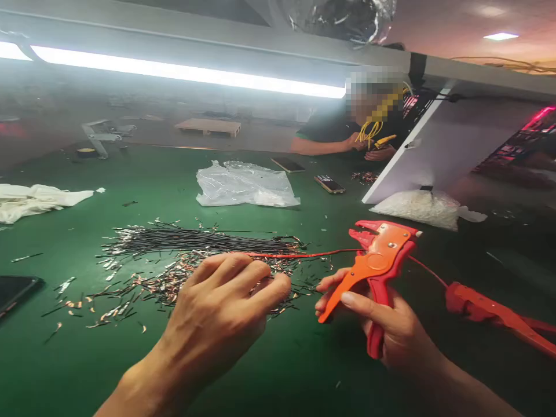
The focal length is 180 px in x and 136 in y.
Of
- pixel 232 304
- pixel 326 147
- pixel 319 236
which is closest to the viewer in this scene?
pixel 232 304

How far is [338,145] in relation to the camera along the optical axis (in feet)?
2.581

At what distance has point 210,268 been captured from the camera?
0.499 ft

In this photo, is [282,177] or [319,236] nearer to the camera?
[319,236]

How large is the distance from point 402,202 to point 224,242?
0.431 m

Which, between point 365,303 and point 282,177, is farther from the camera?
point 282,177

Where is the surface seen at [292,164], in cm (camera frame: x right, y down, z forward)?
(5.9, -24.9, 76.5)

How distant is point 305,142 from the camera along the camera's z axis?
0.851 m

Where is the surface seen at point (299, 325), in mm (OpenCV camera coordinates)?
(27, 201, 239)

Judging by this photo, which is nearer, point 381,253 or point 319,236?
point 381,253

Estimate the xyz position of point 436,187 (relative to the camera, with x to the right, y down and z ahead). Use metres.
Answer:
(0.398, -0.070, 0.460)

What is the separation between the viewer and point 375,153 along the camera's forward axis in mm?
755

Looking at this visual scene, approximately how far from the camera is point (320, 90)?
21.1 centimetres

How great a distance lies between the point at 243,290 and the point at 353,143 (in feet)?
2.654

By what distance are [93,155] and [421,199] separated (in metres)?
1.013

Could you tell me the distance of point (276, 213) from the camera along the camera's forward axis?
1.458 feet

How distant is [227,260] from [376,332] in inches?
6.61

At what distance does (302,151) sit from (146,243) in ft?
2.511

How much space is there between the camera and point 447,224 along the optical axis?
1.473 ft

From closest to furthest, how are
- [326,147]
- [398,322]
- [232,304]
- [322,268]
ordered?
[232,304] → [398,322] → [322,268] → [326,147]

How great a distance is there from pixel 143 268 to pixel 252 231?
0.193 meters

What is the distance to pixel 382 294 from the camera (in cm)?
18.6

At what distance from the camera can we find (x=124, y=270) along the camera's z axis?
282 millimetres
